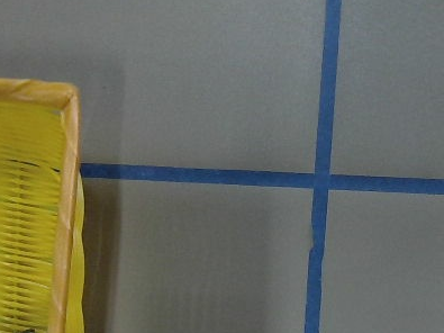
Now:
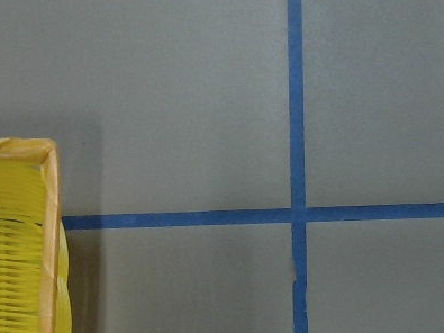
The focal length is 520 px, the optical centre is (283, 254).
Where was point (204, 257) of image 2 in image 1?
[221, 216]
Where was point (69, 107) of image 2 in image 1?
[90, 47]
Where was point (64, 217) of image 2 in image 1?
[81, 165]
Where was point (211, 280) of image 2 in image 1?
[227, 241]
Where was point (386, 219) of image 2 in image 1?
[411, 193]
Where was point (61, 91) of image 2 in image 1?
[83, 30]
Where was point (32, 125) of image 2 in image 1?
[51, 64]
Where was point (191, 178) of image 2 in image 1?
[214, 133]
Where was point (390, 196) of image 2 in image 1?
[418, 169]
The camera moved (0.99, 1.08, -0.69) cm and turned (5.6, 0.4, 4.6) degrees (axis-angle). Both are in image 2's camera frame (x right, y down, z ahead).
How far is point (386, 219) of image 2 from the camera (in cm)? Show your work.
In image 1: (411, 193)
Lens distortion: small
With the camera's turn undone = (411, 193) rotated by (-5.6, -0.4, -4.6) degrees = (403, 234)
Shift in x = 403 − 386 = 17 px
Pixels from centre = 403 − 283 = 120 px
Depth = (focal length × move right − pixels from centre × move ahead) / shift = (520 × 0.99 − 120 × (-0.69)) / 17 = (514.8 − (-82.8)) / 17 = 597.6 / 17 = 35.2 cm
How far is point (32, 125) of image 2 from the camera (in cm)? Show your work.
In image 1: (51, 64)
Lens distortion: small
With the camera's turn undone = (51, 64) rotated by (-5.6, -0.4, -4.6) degrees = (41, 138)
Shift in y = 138 − 125 = 13 px
Pixels from centre = 138 − 254 = -116 px
Depth = (focal length × move down − pixels from centre × move ahead) / shift = (520 × 1.08 − (-116) × (-0.69)) / 13 = (561.6 − 80.04) / 13 = 481.56 / 13 = 37.0 cm
